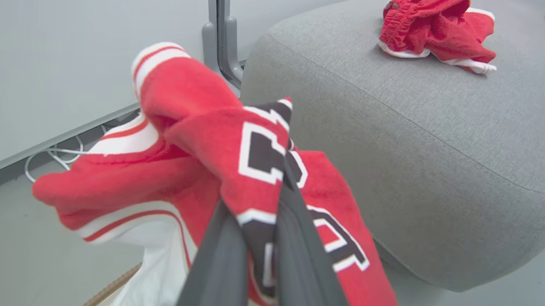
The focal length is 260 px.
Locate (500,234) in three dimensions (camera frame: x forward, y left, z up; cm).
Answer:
(31.8, -27.3, -9.8)

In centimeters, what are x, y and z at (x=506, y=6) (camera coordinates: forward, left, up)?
(65.1, -62.2, 38.7)

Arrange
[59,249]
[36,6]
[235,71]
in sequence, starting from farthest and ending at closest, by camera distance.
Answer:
1. [235,71]
2. [59,249]
3. [36,6]

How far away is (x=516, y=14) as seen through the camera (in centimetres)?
62.1

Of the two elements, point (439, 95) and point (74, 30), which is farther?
point (74, 30)

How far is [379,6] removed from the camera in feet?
1.84

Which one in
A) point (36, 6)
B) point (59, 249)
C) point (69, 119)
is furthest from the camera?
point (69, 119)

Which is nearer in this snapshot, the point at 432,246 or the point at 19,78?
the point at 432,246

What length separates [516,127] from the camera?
334 mm

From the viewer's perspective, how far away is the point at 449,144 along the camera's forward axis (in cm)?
33.2

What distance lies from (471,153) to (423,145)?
0.05m

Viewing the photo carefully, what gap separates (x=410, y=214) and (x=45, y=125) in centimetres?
73.6

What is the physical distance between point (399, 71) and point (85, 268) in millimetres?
656

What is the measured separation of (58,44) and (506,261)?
2.647ft

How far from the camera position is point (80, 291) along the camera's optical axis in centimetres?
47.3

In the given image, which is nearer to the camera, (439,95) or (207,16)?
(439,95)

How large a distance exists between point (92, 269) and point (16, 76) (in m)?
0.40

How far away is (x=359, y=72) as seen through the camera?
0.40 metres

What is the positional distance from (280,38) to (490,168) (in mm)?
379

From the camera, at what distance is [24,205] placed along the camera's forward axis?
55.7 centimetres

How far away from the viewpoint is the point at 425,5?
354mm

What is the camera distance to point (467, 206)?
1.071 feet

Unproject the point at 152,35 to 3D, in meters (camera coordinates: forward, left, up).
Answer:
(0.601, 0.289, 0.283)
